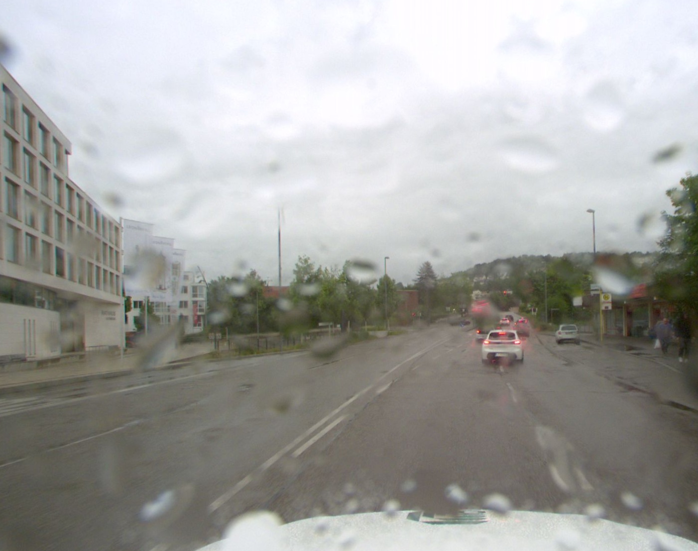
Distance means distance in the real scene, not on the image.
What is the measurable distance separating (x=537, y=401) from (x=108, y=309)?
2825 inches

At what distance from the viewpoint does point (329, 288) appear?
132ft

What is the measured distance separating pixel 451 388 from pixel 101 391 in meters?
8.79

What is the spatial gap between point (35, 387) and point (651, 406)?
16.0m

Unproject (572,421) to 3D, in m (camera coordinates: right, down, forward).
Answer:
(3.57, 2.29, 7.01)

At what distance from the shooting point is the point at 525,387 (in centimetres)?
1135

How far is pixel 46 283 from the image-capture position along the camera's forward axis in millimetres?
47047

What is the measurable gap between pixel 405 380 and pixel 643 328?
30525 mm

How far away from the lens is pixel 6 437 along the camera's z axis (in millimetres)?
8023

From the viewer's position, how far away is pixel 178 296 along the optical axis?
124 ft

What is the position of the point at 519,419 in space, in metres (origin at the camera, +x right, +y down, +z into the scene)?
(2.82, 2.34, 7.38)

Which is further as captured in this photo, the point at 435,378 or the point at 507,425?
the point at 435,378

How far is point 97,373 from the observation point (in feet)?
58.2

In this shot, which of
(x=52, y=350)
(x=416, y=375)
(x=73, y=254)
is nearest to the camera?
(x=416, y=375)

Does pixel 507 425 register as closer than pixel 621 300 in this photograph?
Yes

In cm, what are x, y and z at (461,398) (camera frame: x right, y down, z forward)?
(242, 258, 980)

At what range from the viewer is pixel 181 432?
759cm

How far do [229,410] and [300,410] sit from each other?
1.35 meters

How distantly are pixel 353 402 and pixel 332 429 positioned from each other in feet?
8.75

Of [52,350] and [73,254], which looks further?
[73,254]

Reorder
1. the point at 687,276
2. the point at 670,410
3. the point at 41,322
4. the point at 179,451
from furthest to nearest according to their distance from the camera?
the point at 41,322, the point at 687,276, the point at 670,410, the point at 179,451

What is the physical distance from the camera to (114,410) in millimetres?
10353

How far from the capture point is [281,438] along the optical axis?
22.4ft
